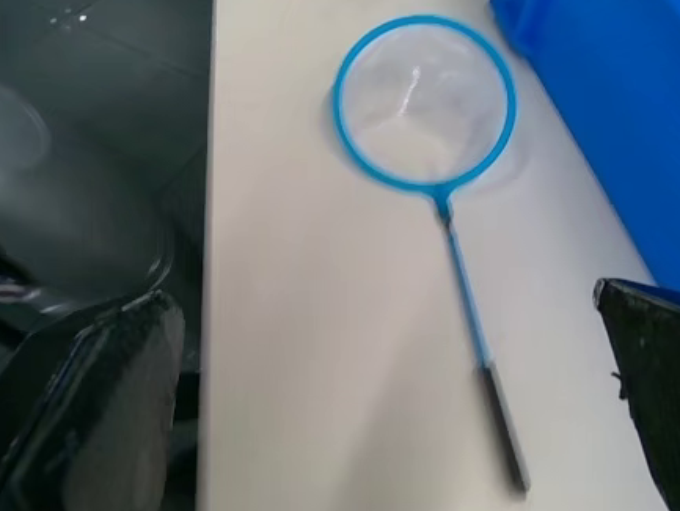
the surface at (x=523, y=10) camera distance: 10.7 in
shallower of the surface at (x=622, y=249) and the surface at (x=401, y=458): the surface at (x=401, y=458)
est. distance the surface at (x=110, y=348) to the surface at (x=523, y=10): 10.2 in
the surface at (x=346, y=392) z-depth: 8.0 in
